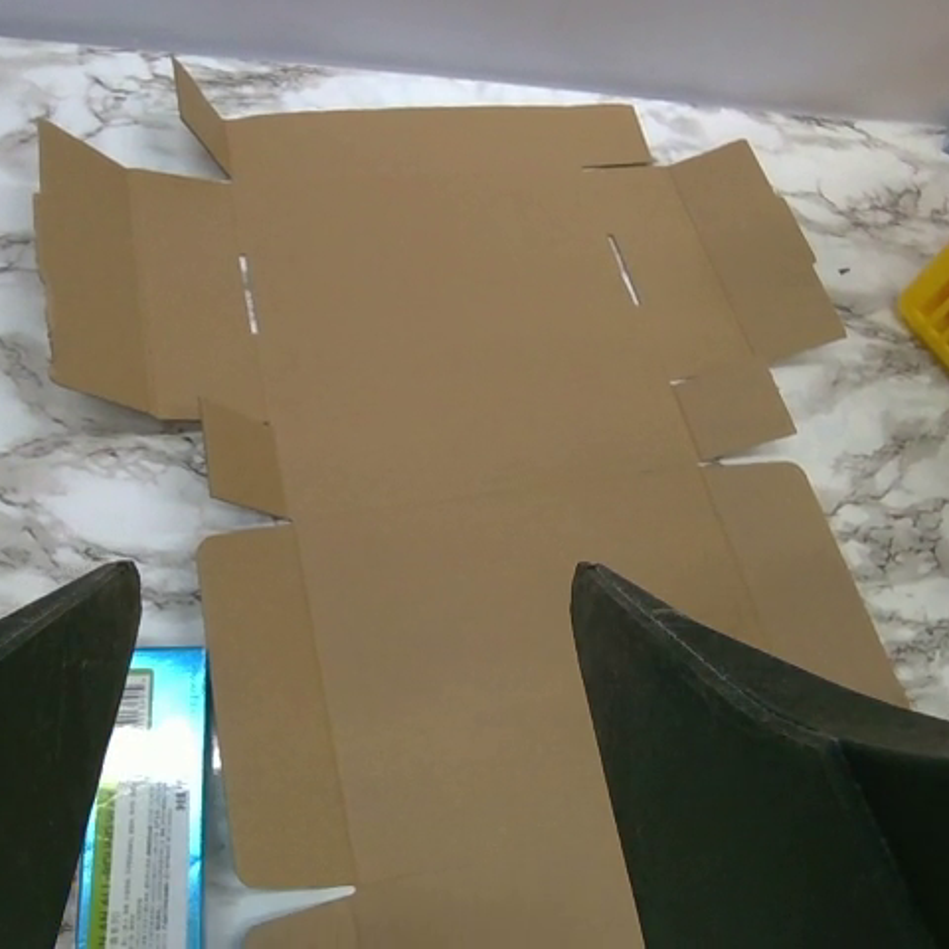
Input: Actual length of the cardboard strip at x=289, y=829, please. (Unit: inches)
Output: It's 6.7 in long.
